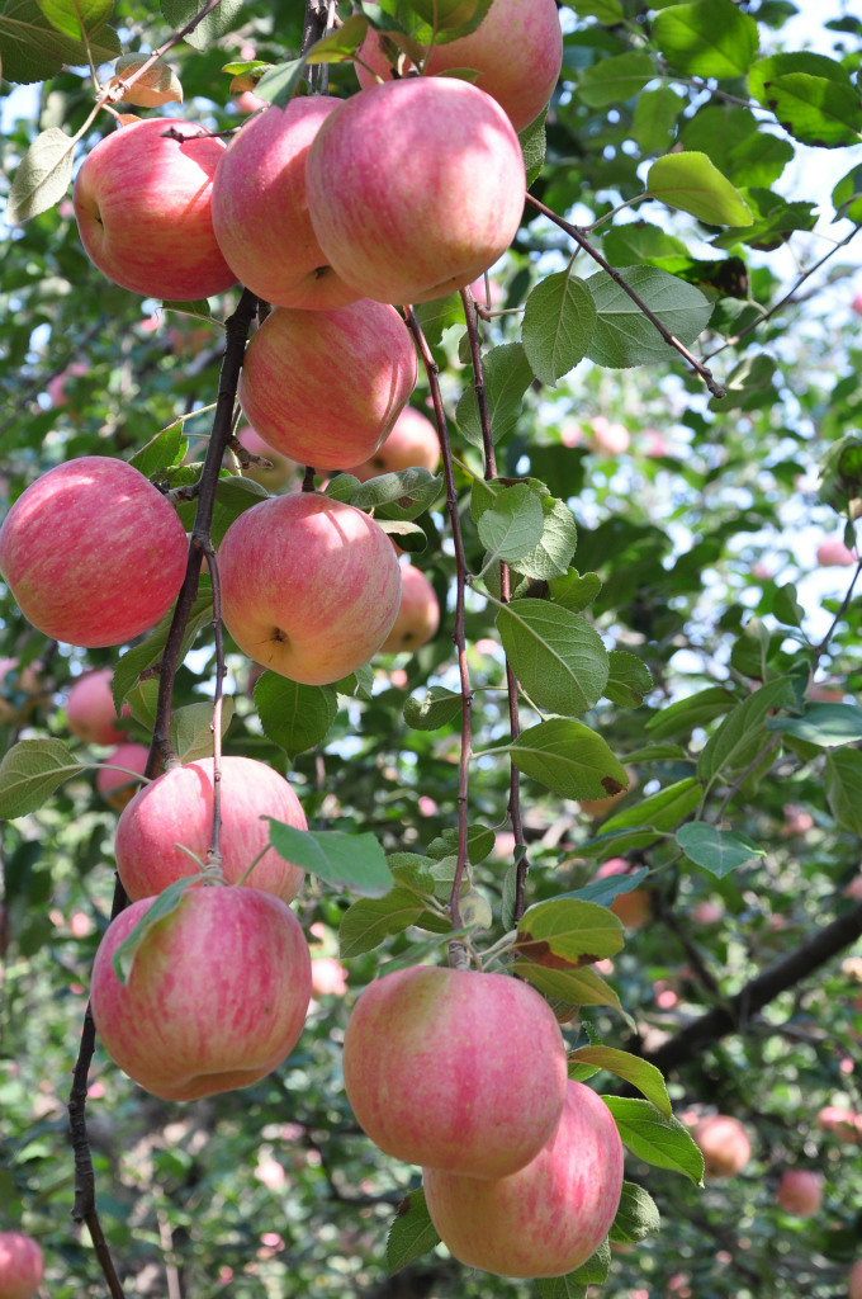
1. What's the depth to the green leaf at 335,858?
~62.1 cm
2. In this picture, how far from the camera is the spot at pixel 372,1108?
~66.8 cm
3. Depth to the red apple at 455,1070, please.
~65.8 cm
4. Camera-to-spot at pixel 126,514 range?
~78.3 cm
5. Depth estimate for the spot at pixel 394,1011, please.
~67.4 cm
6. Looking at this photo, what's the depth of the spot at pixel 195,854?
~71.1 cm
